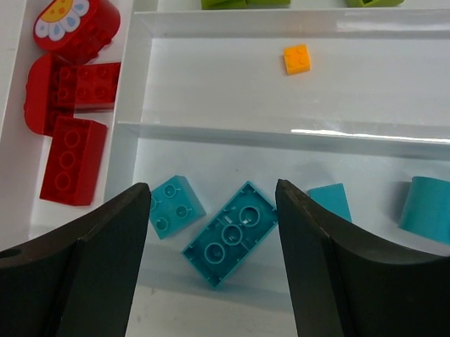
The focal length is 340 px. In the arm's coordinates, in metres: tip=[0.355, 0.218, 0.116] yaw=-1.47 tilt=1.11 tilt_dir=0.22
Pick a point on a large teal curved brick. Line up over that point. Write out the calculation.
Large teal curved brick: at (446, 211)
Where the gripper would land: (240, 197)
Offset right in the image ≈ 0.110 m
Offset up in the image ≈ -0.011 m
Image right, in the arm's axes = (cos(yaw), sin(yaw)) = (cos(-1.47), sin(-1.47)) = (0.101, -0.995)
Image up, in the arm's axes = (-sin(yaw), cos(yaw)) = (0.995, 0.101)
Move = offset right × image right + offset up × image up = 0.110 × (0.101, -0.995) + (-0.011) × (0.995, 0.101) = (0.000, -0.111) m
Goal = tip + move = (0.355, 0.218) + (0.000, -0.111) = (0.355, 0.107) m
Length of the move = √(0.000² + (-0.111)²) = 0.111 m
Lined up already (within 0.02 m)? 0.111 ≥ 0.02, so no
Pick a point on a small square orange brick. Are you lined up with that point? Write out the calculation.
Small square orange brick: at (296, 56)
Where the gripper would land: (240, 197)
Offset right in the image ≈ 0.040 m
Offset up in the image ≈ 0.095 m
Image right, in the arm's axes = (cos(yaw), sin(yaw)) = (cos(-1.47), sin(-1.47)) = (0.101, -0.995)
Image up, in the arm's axes = (-sin(yaw), cos(yaw)) = (0.995, 0.101)
Move = offset right × image right + offset up × image up = 0.040 × (0.101, -0.995) + 0.095 × (0.995, 0.101) = (0.099, -0.030) m
Goal = tip + move = (0.355, 0.218) + (0.099, -0.030) = (0.454, 0.188) m
Length of the move = √(0.099² + (-0.030)²) = 0.103 m
Lined up (within 0.02 m)? 0.103 ≥ 0.02, so no
